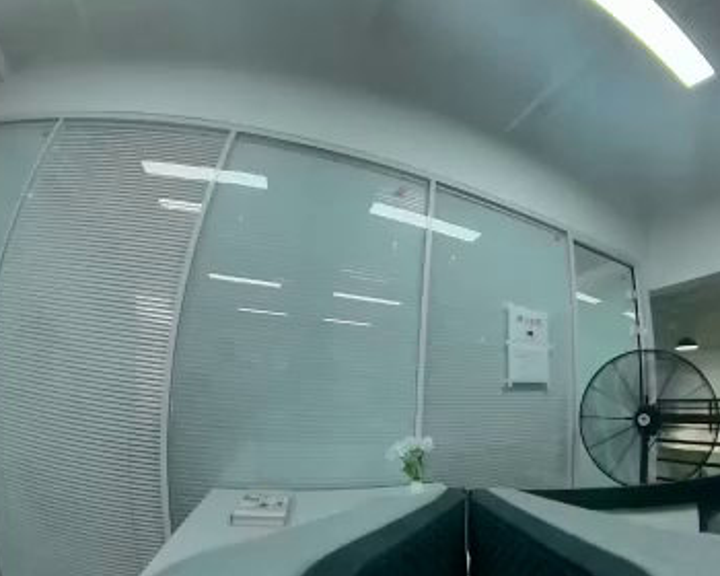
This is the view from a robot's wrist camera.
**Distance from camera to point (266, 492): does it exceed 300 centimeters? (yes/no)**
no

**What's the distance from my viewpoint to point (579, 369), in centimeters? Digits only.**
161.0

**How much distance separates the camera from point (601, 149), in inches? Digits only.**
81.0

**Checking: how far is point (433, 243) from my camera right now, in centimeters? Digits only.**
162.8

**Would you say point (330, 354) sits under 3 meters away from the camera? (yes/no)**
yes

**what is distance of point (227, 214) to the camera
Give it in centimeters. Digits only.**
147.4

